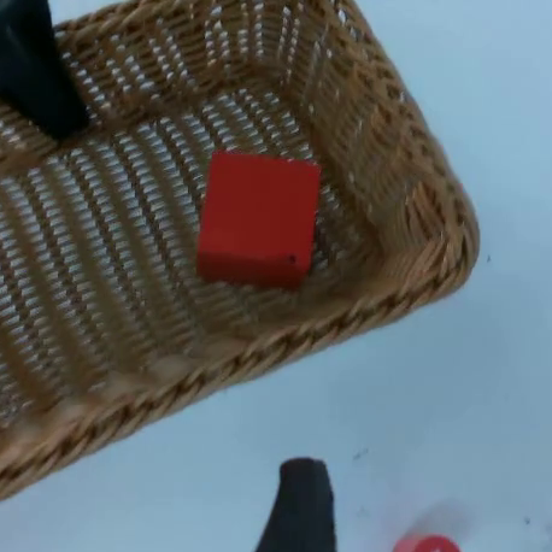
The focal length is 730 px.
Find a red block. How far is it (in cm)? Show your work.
Position in the image: (257, 225)
Endpoints: (202, 214), (314, 227)
Size in the image = √((314 - 202)² + (227 - 214)²) = 113 px
True size ≈ 5.3 cm
Depth = focal length · true size / size in the image = 730 · 5.3 / 113 = 34.2 cm
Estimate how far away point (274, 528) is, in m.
0.093
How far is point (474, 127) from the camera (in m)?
0.572
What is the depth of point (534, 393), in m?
0.505
